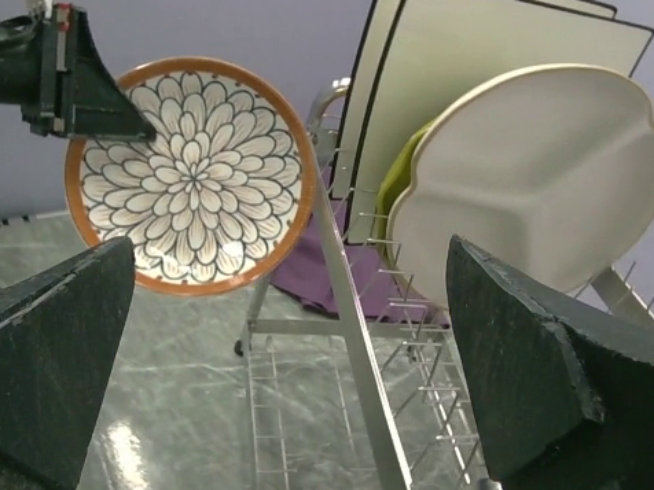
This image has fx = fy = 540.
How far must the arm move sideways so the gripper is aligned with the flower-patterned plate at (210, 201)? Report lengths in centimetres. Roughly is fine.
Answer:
8 cm to the left
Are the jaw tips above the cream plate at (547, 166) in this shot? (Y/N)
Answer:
N
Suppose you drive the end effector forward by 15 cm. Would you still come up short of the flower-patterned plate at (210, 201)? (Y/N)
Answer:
Y
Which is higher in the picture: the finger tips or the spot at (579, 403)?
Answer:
the finger tips
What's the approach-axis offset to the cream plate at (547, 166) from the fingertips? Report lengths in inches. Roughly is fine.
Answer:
roughly 6 in
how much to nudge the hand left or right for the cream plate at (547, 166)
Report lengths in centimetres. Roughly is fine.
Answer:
17 cm to the right
